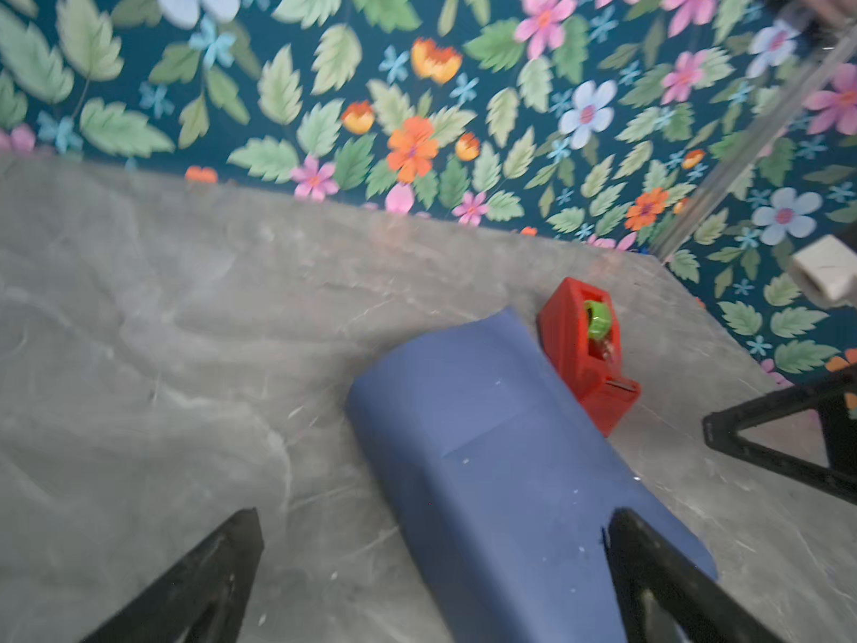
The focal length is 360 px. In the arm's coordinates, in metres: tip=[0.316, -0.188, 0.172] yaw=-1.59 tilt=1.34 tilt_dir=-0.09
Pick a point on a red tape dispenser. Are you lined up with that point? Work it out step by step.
Red tape dispenser: pixel (577, 324)
Spot straight below the gripper: below the image
Offset right in the image ≈ 0.184 m
Offset up in the image ≈ 0.241 m
Image right, in the arm's axes = (cos(yaw), sin(yaw)) = (cos(-1.59), sin(-1.59)) = (-0.019, -1.000)
Image up, in the arm's axes = (-sin(yaw), cos(yaw)) = (1.000, -0.019)
Move = offset right × image right + offset up × image up = 0.184 × (-0.019, -1.000) + 0.241 × (1.000, -0.019) = (0.238, -0.189) m
New position = tip + move = (0.316, -0.188) + (0.238, -0.189) = (0.554, -0.377) m
Length of the move = √(0.238² + (-0.189)²) = 0.304 m
Lined up (within 0.02 m)? 0.304 ≥ 0.02, so no
